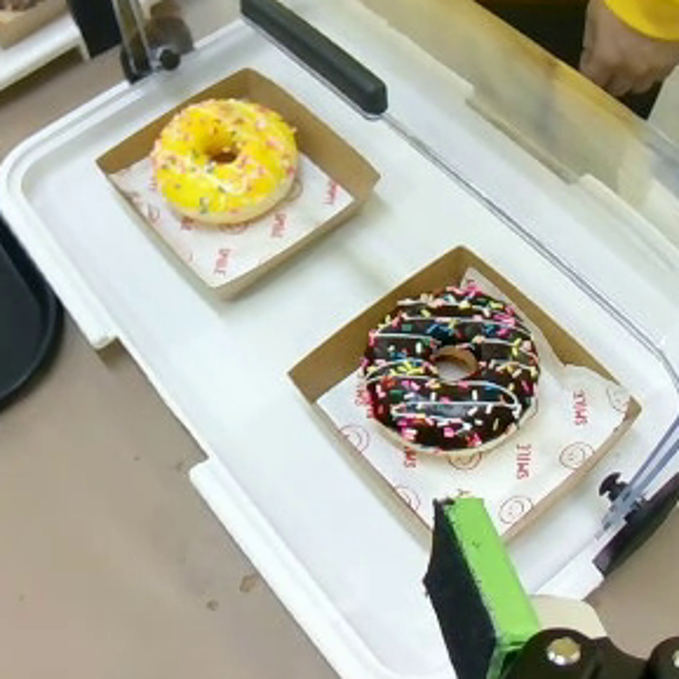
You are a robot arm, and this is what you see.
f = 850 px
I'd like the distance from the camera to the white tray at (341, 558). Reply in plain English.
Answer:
That's 16.3 inches.
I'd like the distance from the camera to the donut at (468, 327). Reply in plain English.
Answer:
That's 17.1 inches.
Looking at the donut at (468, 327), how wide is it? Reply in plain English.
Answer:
The donut at (468, 327): about 3.5 inches.
